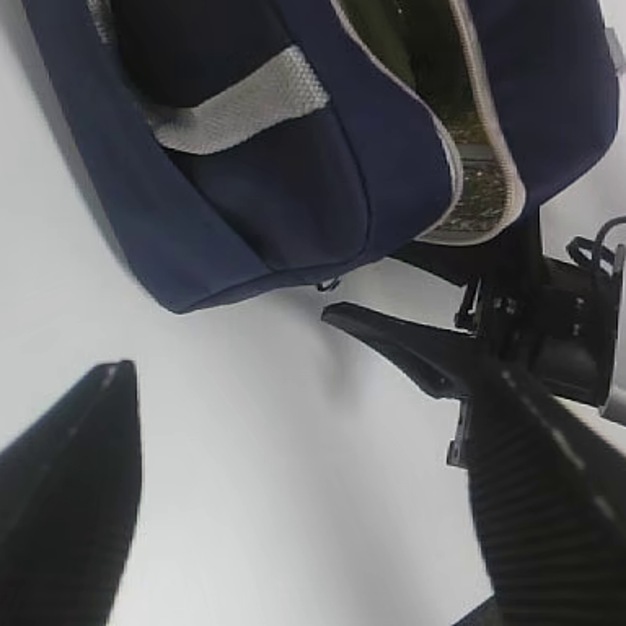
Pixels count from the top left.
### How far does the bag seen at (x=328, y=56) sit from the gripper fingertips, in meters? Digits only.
0.154

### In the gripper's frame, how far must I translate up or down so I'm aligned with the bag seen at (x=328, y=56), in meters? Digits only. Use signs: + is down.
-0.031

